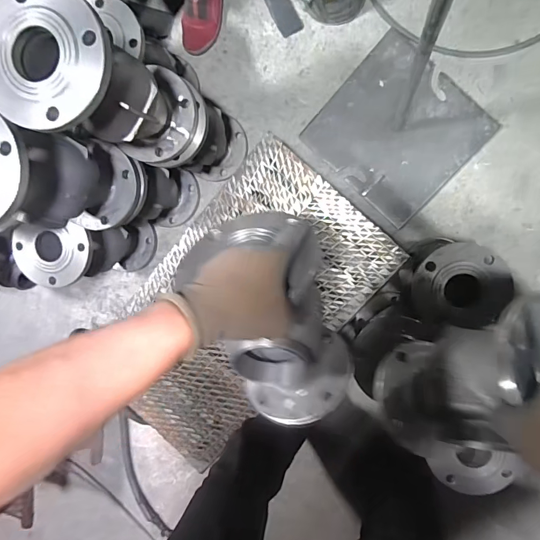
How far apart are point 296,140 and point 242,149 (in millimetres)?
144

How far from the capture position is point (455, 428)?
49.0cm

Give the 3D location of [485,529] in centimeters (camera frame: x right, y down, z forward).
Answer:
(61.9, 74.4, 105.9)

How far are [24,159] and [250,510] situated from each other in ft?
1.952

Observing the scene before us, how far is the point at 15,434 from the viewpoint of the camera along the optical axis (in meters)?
0.256

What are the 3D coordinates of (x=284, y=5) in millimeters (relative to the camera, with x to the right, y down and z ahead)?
(39, -669, 951)

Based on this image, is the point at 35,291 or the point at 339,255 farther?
the point at 35,291

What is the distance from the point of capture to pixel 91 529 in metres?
1.276

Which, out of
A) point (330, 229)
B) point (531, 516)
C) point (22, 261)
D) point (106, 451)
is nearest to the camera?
point (330, 229)

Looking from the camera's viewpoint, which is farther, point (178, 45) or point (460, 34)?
point (178, 45)

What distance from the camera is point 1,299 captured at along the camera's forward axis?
4.041 feet

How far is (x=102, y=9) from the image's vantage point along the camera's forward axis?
30.22 inches

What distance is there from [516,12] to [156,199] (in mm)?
934

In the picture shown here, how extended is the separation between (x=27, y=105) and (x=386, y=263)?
2.112ft

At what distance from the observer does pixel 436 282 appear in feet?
2.222

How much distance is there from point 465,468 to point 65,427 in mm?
727

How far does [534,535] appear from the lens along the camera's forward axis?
98.7 cm

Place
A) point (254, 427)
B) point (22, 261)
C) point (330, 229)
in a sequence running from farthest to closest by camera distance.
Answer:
1. point (22, 261)
2. point (330, 229)
3. point (254, 427)

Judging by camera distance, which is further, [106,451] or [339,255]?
[106,451]

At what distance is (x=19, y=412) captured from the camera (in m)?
0.259

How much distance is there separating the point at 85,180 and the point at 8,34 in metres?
0.215

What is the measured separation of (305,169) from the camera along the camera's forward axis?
0.787 metres

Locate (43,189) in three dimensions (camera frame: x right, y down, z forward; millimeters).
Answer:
(-349, -128, 634)
